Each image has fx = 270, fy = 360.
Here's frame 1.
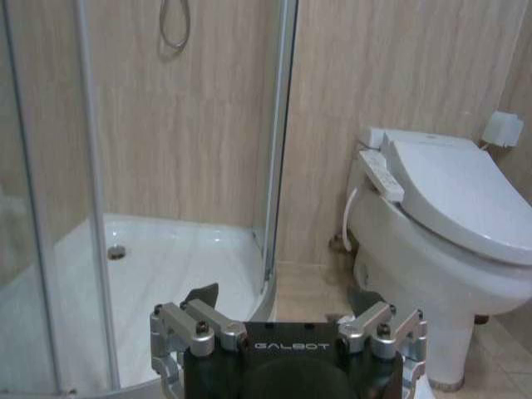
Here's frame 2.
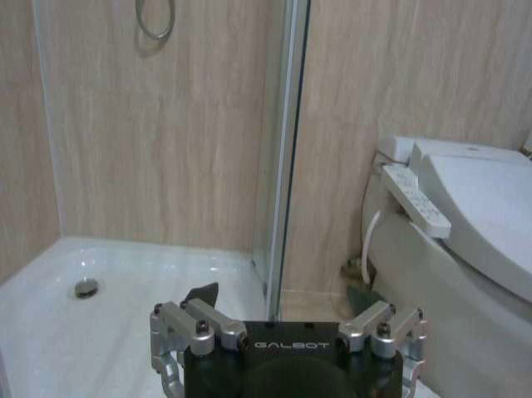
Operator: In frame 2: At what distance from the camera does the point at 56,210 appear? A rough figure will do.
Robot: about 106 centimetres
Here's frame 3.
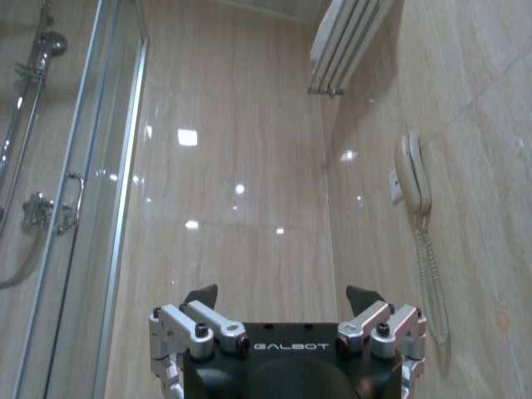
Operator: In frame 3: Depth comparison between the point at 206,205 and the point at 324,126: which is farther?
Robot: the point at 324,126
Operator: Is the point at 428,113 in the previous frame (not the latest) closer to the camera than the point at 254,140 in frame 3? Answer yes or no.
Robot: yes
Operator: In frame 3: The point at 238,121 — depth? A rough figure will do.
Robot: about 162 centimetres
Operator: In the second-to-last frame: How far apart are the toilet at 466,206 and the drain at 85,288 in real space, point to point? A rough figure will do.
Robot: about 120 centimetres
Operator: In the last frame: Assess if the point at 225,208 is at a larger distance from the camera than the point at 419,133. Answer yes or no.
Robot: yes
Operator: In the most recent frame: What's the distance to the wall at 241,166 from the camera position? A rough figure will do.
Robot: about 154 centimetres
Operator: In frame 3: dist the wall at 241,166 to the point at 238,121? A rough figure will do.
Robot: about 23 centimetres
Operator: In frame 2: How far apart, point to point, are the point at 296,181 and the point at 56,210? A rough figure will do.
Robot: about 96 centimetres
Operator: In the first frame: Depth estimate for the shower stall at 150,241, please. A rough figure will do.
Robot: about 125 centimetres
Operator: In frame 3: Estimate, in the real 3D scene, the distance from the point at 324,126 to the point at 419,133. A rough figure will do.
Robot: about 83 centimetres
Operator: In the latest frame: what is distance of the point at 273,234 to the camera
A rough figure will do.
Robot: about 149 centimetres
